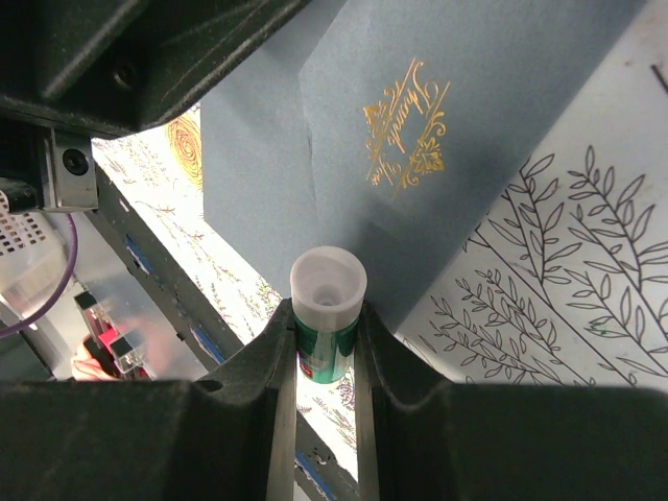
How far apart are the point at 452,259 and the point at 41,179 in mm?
100

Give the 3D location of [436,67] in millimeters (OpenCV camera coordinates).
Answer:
(22, -40, 88)

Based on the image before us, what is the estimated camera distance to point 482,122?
0.09 m

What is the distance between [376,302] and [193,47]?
0.10 metres

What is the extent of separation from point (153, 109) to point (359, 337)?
7.3 centimetres

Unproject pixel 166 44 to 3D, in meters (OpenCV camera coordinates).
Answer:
(-0.035, -0.044, 0.085)

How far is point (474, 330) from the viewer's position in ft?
0.39

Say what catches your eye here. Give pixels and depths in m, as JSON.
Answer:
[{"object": "glue stick", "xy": [327, 313], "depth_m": 0.102}, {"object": "envelope", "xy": [470, 94], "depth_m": 0.086}]

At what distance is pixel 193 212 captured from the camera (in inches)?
8.48

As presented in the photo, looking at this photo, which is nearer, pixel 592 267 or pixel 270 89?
pixel 592 267

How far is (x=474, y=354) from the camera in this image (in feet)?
0.41

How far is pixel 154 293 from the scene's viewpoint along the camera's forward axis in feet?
1.22

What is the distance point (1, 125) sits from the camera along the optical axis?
86mm

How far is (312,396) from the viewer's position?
0.07 metres

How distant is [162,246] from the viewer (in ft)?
0.94

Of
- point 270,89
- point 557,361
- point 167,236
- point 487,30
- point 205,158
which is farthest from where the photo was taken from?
point 167,236

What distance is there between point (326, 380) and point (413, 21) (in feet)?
0.35

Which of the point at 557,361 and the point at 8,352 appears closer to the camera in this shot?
the point at 557,361
